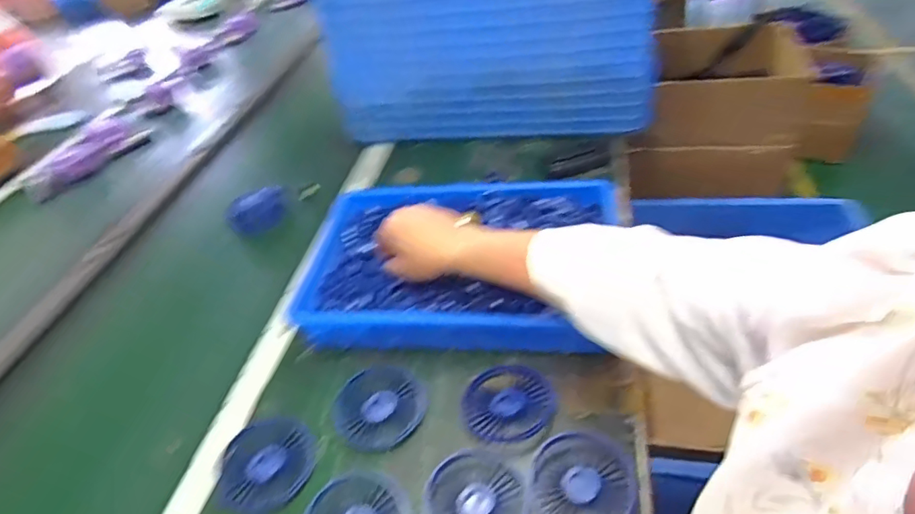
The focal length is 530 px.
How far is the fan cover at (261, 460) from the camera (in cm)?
50.7
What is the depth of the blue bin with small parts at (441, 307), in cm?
64.3
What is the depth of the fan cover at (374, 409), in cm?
54.2
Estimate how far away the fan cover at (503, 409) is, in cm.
52.8
